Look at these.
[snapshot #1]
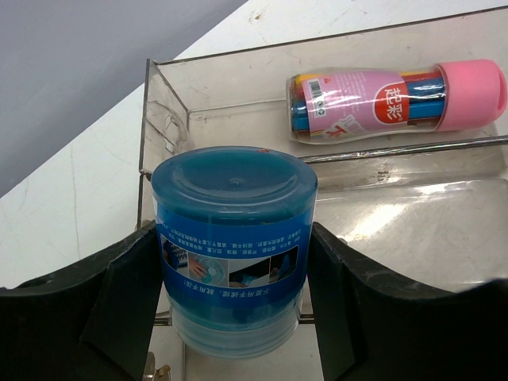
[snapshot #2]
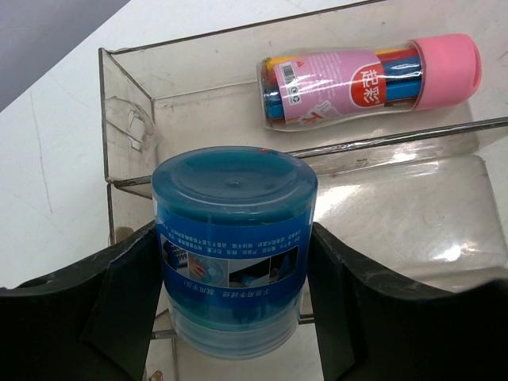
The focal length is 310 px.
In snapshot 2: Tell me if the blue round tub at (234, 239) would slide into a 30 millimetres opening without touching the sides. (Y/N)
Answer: N
